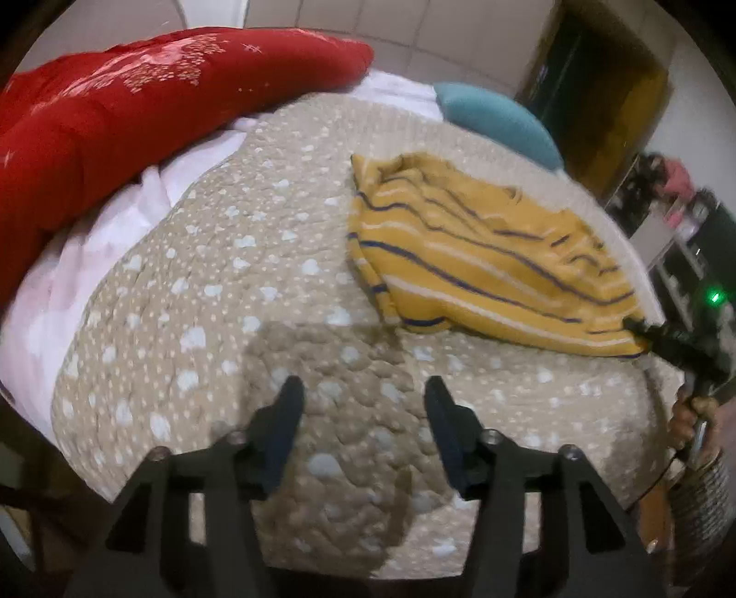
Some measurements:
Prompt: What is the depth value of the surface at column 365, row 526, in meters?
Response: 0.114 m

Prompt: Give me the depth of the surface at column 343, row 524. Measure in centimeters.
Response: 11.2 cm

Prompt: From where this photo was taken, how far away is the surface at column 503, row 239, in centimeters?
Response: 23.9 cm

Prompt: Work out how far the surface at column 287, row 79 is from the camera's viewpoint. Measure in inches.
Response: 14.3 in

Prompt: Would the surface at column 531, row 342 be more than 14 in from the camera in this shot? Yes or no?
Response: no

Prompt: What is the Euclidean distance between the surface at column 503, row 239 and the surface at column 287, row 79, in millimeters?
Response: 450 mm

